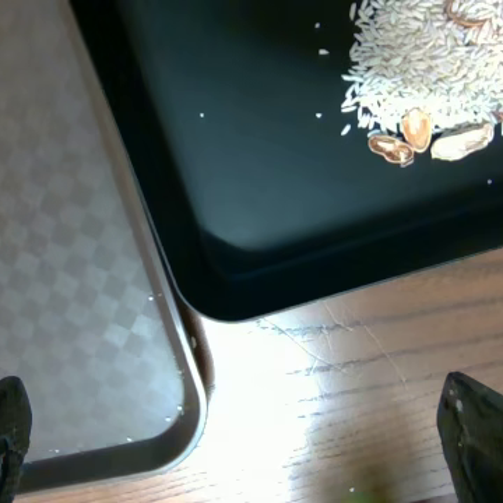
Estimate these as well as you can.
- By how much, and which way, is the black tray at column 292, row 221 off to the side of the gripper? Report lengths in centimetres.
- Right by 3.3 cm
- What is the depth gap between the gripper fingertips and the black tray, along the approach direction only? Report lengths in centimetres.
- 14.4 cm
